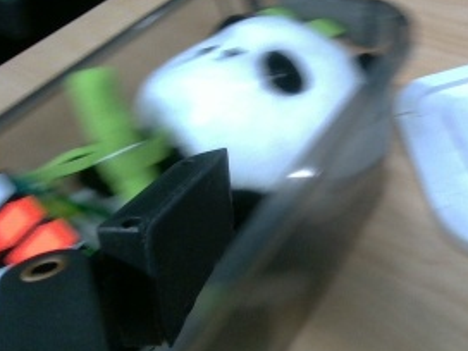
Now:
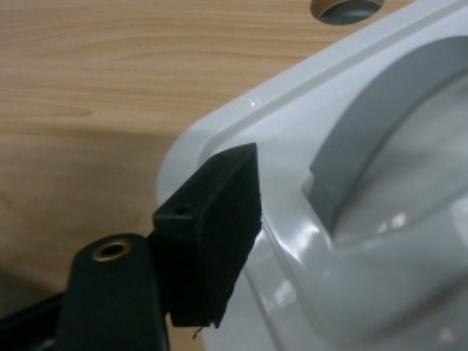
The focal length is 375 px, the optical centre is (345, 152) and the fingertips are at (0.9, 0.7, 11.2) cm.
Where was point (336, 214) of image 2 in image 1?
out of view
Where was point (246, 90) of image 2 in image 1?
[446, 69]
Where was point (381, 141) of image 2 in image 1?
out of view
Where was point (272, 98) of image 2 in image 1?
[463, 77]
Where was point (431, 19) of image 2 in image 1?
out of view
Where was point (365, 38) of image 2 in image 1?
out of view
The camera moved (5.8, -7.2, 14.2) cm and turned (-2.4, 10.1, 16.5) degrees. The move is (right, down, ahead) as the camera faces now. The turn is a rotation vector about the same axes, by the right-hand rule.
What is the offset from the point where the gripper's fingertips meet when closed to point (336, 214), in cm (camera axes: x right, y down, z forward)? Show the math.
Same point in image 1: out of view, so can't triangulate
Estimated depth: about 14.5 cm
Right of the camera = (x - centre x) * depth / focal length = (336 - 345) * 14.5 / 375 = -0.3 cm
Down from the camera = (y - centre y) * depth / focal length = (214 - 152) * 14.5 / 375 = 2.4 cm
Offset = (right, down, depth) - fingertips = (-0.3, 2.4, 14.5) - (0.9, 0.7, 11.2) = (-1.2, 1.7, 3.3) cm
Between the fingers? no
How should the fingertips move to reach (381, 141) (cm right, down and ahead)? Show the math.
Same point in image 1: out of view, so can't triangulate
Estimated depth: about 13.0 cm
Right of the camera = (x - centre x) * depth / focal length = (381 - 345) * 13.0 / 375 = 1.2 cm
Down from the camera = (y - centre y) * depth / focal length = (141 - 152) * 13.0 / 375 = -0.4 cm
Offset = (right, down, depth) - fingertips = (1.2, -0.4, 13.0) - (0.9, 0.7, 11.2) = (0.3, -1.1, 1.8) cm
Between the fingers? no
